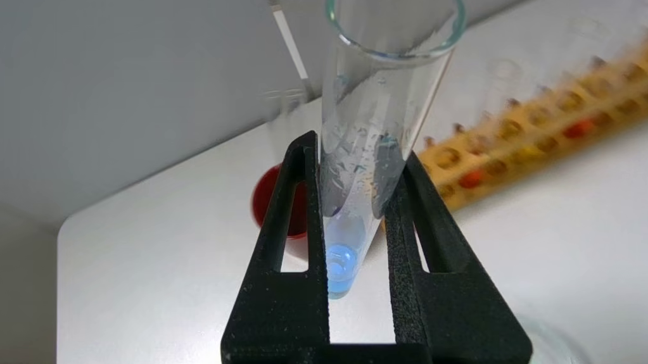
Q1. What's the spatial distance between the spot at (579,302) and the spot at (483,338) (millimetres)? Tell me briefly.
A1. The Euclidean distance from the spot at (579,302) to the spot at (483,338) measures 366 millimetres.

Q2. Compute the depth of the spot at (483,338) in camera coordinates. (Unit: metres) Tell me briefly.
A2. The estimated depth of the spot at (483,338) from the camera is 0.070 metres.

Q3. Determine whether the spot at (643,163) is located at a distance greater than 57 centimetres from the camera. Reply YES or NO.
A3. NO

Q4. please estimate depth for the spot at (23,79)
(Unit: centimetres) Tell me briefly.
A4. Relative to the camera, the spot at (23,79) sits at a depth of 37.5 centimetres.

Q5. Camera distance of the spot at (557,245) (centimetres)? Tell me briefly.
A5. The estimated depth of the spot at (557,245) from the camera is 39.4 centimetres.

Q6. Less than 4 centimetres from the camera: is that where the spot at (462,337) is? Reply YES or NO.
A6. NO

